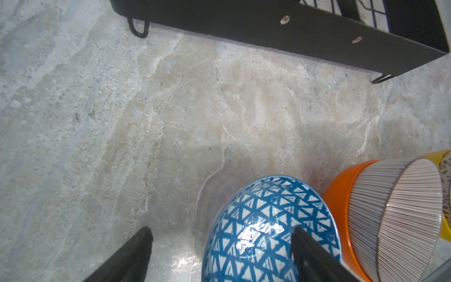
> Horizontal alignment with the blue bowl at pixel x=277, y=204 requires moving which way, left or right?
right
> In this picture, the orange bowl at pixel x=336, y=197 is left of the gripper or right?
right
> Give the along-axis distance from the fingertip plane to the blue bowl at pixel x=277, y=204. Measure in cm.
5.5 centimetres
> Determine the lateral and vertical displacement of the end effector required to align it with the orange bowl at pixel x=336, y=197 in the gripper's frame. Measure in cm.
right 11.4 centimetres, then down 2.6 centimetres
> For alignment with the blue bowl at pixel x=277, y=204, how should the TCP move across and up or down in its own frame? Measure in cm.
right 5.8 centimetres, then down 3.5 centimetres
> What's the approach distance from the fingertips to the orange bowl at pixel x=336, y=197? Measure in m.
0.054 metres
